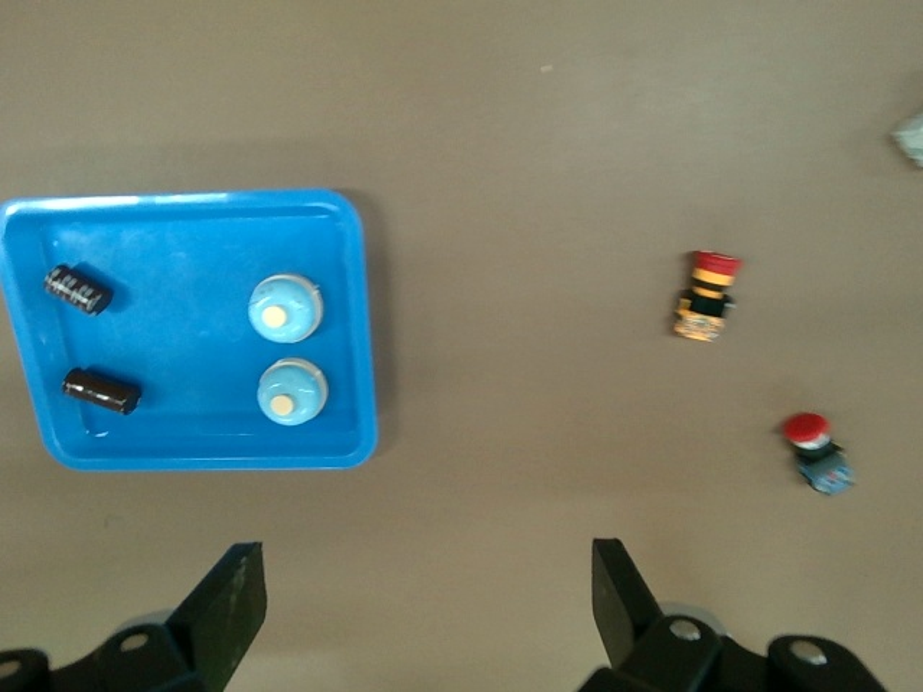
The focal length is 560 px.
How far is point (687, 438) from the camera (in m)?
0.560
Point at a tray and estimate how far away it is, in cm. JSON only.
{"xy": [188, 274], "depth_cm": 52.3}
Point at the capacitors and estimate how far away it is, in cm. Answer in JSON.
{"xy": [77, 287], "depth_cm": 50.5}
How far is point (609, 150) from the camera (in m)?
0.484
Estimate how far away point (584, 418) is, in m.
0.557
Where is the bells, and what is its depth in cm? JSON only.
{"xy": [284, 306], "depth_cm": 48.7}
